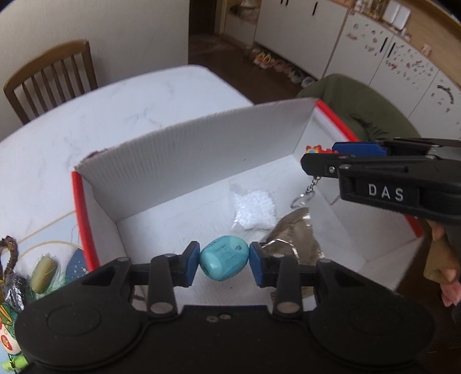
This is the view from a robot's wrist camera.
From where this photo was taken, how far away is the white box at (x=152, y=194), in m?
0.231 m
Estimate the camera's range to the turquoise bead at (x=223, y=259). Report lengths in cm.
13.6 cm
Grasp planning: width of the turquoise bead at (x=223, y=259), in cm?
3.5 cm
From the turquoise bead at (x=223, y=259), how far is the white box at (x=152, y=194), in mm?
132 mm
